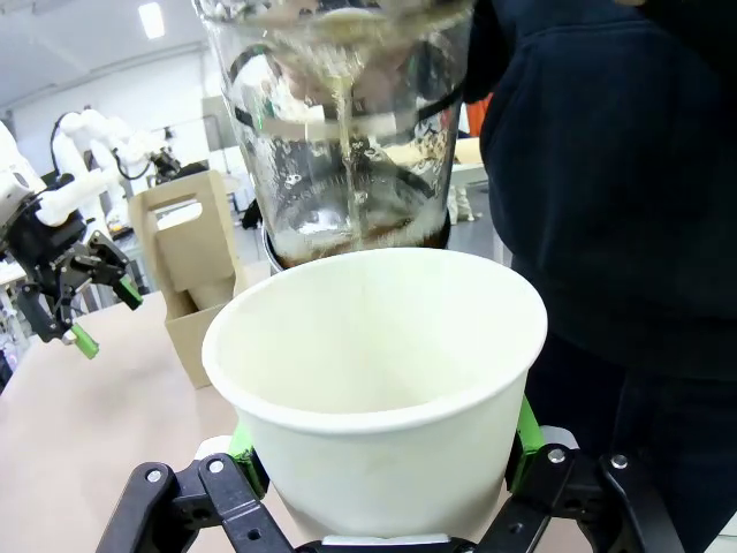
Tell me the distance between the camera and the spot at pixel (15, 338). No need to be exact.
roughly 1.7 m

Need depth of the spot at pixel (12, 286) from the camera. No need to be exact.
roughly 1.6 m

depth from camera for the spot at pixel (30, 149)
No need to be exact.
roughly 4.4 m

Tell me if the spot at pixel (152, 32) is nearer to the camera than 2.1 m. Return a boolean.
false

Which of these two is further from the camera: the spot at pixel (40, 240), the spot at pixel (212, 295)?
the spot at pixel (212, 295)

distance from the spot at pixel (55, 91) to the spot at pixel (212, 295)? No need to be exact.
roughly 6.5 m

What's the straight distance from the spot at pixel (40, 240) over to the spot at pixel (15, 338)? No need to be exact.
roughly 2.1 m

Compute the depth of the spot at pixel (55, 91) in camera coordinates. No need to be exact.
roughly 4.4 m

